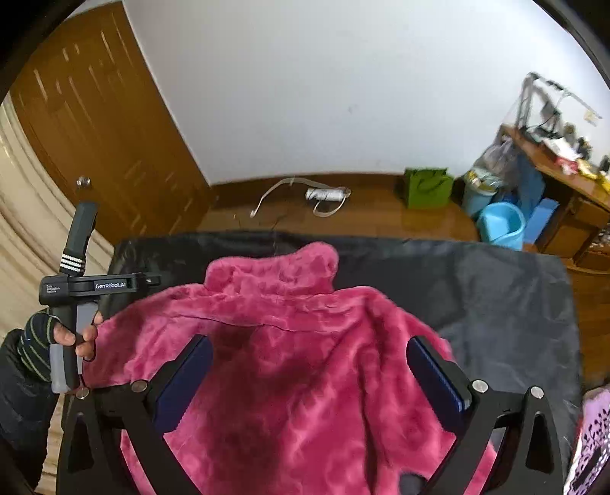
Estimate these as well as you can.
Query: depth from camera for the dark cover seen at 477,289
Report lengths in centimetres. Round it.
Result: The dark cover seen at 477,289 sits about 27 centimetres away.
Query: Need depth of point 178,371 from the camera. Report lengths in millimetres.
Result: Around 78 millimetres.
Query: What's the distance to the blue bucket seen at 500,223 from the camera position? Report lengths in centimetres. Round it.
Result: Its depth is about 102 centimetres.
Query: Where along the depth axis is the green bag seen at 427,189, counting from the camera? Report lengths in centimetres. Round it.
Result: 124 centimetres or so.
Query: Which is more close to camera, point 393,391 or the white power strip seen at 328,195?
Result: I'd say point 393,391.
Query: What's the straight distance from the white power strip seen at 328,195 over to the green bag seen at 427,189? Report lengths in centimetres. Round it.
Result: About 66 centimetres.
